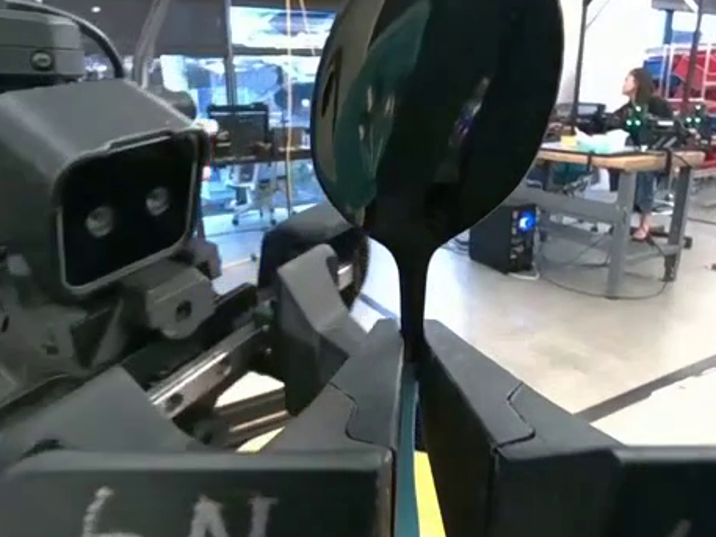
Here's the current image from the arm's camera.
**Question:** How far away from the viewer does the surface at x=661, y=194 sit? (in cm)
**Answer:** The surface at x=661, y=194 sits about 334.7 cm away.

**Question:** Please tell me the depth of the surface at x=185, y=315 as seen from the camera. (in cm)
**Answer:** I'd estimate 16.3 cm.

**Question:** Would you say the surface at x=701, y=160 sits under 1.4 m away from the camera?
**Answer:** No

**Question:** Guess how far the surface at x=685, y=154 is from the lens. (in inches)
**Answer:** About 113.6 in from the camera.

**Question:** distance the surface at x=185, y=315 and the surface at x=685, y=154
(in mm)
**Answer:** Just about 3425 mm.

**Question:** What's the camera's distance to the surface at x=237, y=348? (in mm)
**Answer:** I'd say 171 mm.

